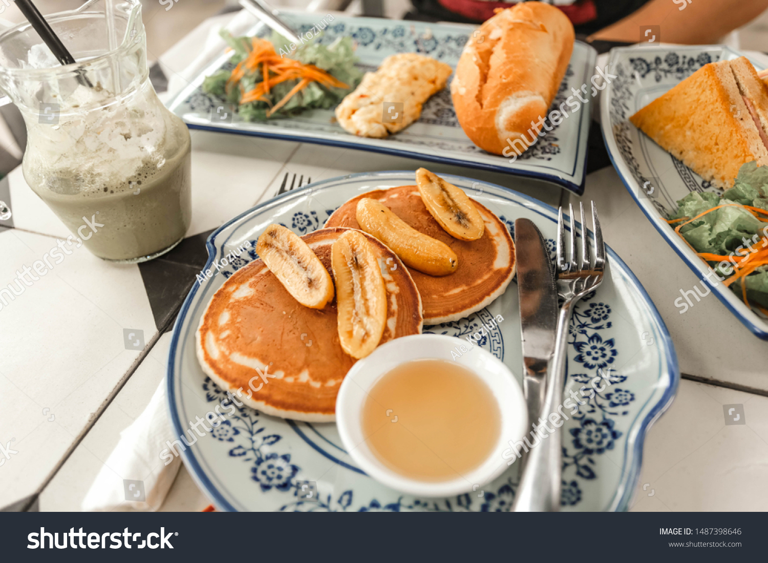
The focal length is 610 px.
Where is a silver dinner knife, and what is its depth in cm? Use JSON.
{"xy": [535, 366], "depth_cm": 31.9}
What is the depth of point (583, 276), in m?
0.357
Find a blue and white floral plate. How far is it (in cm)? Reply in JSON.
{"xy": [321, 455], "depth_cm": 29.5}
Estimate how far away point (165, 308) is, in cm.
39.0
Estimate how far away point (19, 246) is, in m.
0.436
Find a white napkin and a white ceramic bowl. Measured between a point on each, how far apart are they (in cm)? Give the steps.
White napkin: at (137, 463), depth ≈ 29.9 cm
White ceramic bowl: at (429, 351), depth ≈ 31.9 cm
Offset in the image plane ≈ 15.4 cm
Depth offset = 31.9 − 29.9 = 2.0 cm
Total distance = √(offset in the image plane² + depth offset²) = √(15.4² + 2.0²) = 15.5 cm
